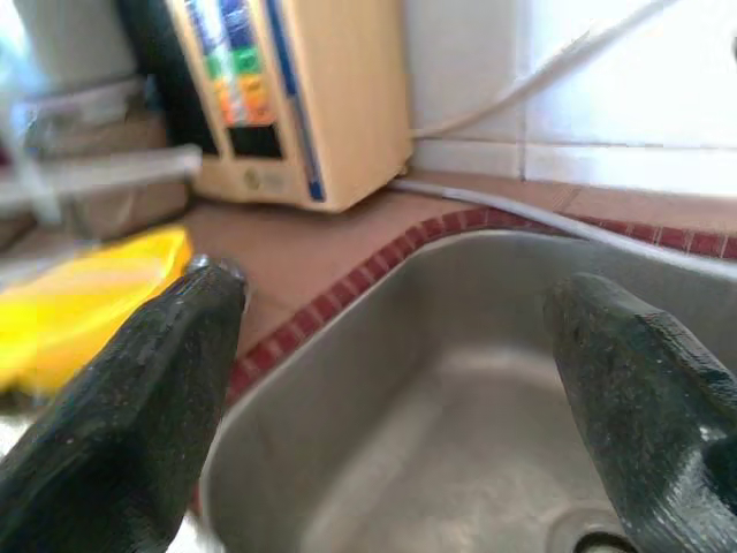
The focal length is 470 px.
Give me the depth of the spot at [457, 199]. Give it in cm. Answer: 43.1
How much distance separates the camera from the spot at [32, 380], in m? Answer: 0.225
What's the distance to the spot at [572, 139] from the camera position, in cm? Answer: 40.4
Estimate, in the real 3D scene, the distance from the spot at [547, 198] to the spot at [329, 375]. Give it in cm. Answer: 24.5
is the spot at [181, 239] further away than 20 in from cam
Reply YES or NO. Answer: NO.
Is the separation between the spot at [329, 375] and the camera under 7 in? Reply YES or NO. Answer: NO.
